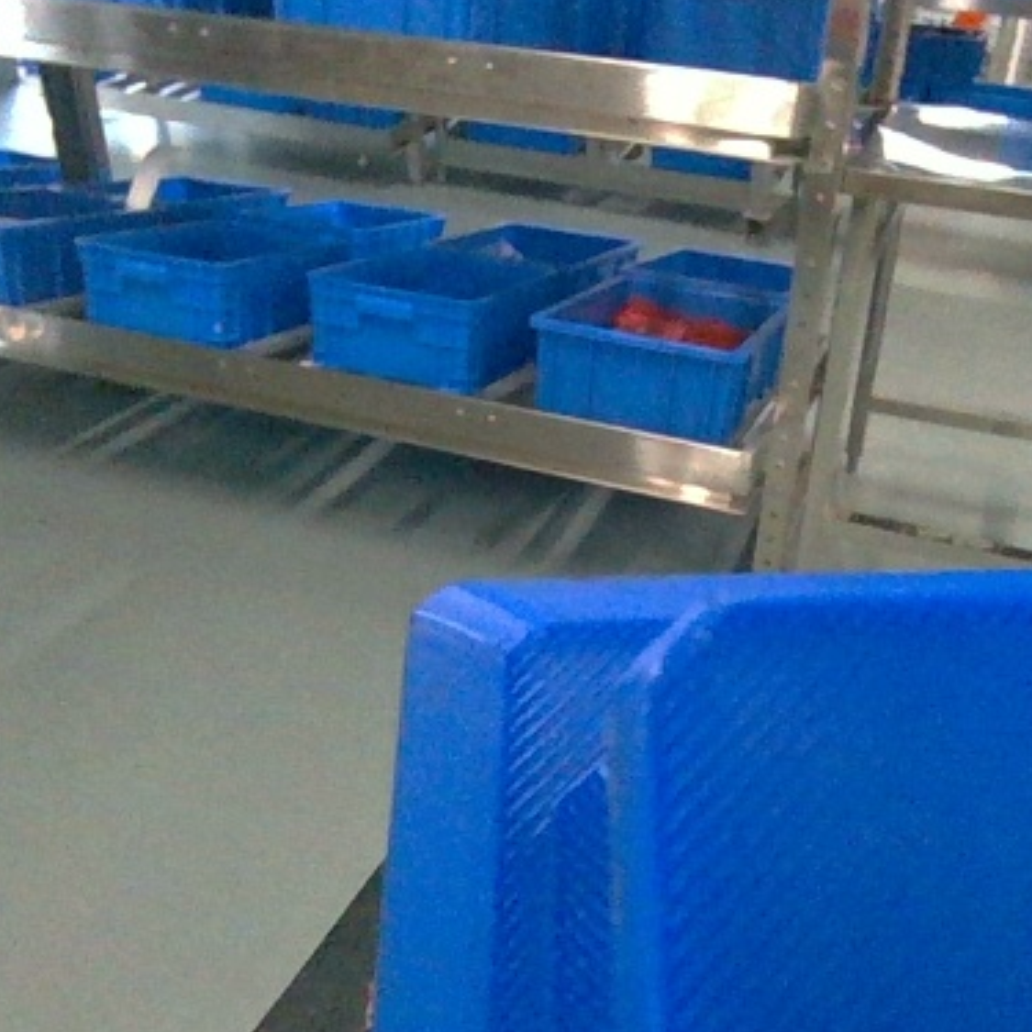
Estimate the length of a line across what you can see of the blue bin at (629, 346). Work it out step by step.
Actual size ≈ 39.5 cm
Edges: (539, 328), (771, 375)
Size in the image = √((771 - 539)² + (375 - 328)²) = 237 px
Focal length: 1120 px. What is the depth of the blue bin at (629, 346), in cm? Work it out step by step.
Distance = focal length · actual size / size in the image = 1120 · 39.5 / 237 = 186.7 cm
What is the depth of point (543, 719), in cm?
7.2
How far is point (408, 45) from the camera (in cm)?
160.1
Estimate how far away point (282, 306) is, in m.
2.10
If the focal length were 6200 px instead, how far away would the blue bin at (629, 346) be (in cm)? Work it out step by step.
Distance = focal length · actual size / size in the image = 6200 · 39.5 / 237 = 1033.3 cm
